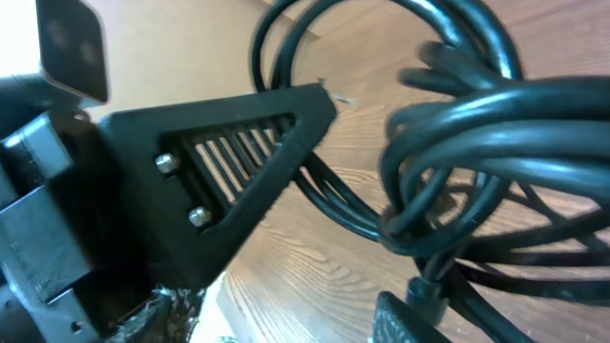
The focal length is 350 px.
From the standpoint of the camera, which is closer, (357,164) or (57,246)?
(57,246)

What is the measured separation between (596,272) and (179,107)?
1.124ft

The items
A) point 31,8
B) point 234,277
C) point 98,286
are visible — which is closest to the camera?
point 98,286

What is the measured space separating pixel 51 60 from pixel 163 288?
0.09 m

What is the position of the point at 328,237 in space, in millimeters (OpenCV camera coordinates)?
(41, 117, 624)

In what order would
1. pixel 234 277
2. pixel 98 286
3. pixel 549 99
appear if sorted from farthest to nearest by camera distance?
pixel 234 277
pixel 98 286
pixel 549 99

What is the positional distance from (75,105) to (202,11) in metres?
0.90

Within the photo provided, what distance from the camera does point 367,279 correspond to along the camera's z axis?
1.661 ft

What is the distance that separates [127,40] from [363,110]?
0.61 metres

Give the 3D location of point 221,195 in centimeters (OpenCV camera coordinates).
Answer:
(-2.9, 0.8, 12.1)

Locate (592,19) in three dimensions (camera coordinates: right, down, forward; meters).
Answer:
(0.292, -0.155, 0.377)

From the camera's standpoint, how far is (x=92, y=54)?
0.14 m

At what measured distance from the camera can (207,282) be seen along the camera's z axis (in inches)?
4.36

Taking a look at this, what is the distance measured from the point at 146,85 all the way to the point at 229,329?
637 millimetres

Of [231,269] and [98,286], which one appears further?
[231,269]

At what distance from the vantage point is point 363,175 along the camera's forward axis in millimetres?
603

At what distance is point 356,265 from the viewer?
53.4cm

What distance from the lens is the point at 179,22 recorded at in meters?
0.90

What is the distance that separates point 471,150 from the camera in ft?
0.24

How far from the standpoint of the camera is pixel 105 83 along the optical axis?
0.484ft

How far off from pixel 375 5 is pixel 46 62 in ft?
2.61

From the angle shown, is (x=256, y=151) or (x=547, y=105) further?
(x=256, y=151)

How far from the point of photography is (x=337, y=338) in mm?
513
